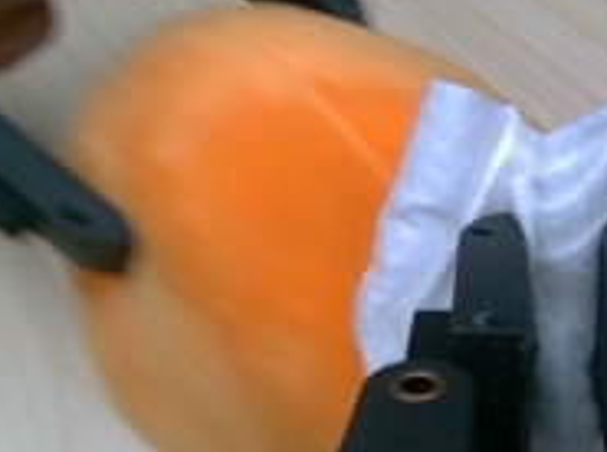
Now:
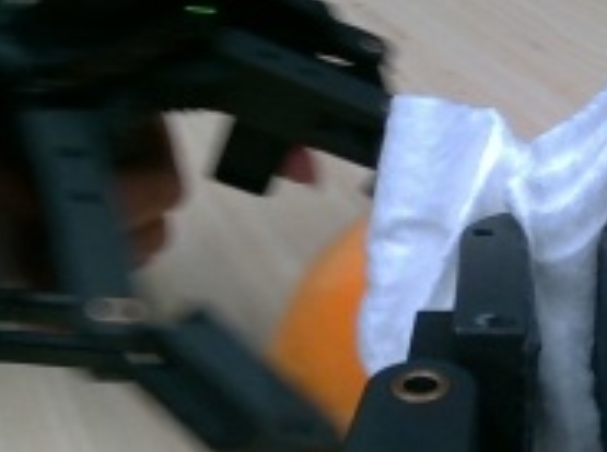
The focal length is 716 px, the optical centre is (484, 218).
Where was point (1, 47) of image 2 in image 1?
out of view
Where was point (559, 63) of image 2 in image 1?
out of view
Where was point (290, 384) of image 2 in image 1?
moved
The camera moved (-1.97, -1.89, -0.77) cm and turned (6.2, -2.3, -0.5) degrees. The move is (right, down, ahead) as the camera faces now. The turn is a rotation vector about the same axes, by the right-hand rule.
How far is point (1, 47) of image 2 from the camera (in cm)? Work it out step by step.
Match in image 1: out of view, so can't triangulate
Depth ≈ 13.7 cm
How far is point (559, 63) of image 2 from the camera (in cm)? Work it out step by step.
Match in image 1: out of view, so can't triangulate
Depth ≈ 40.2 cm
